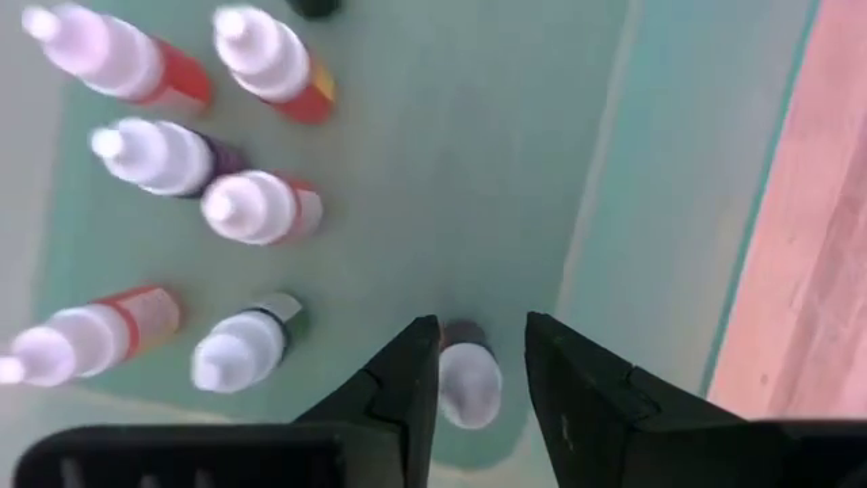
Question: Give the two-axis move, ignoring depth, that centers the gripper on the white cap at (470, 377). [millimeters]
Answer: left by 2 / down by 10

